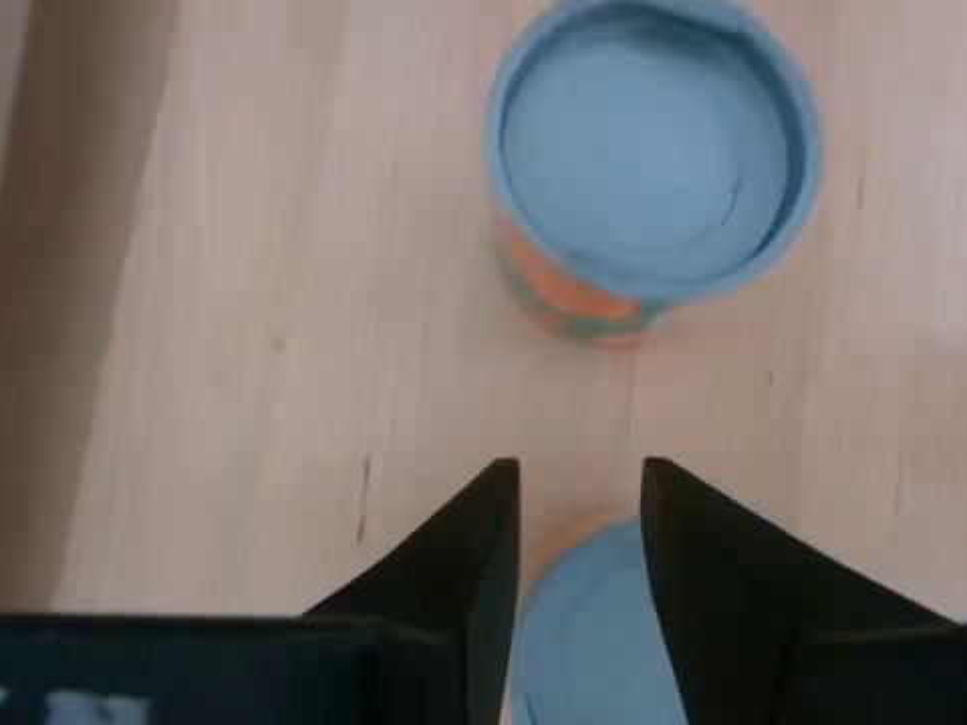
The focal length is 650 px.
I need to line up with the can at pixel [653, 127]. How far sideways, in cm? -> 1.7 centimeters to the right.
How far must I push the gripper forward so the fingertips line up with the can at pixel [653, 127], in cm? -> 4.3 centimeters.
In the gripper frame, how far must I translate up or down so I'm aligned with the can at pixel [653, 127], in cm? -> 5.6 centimeters up.
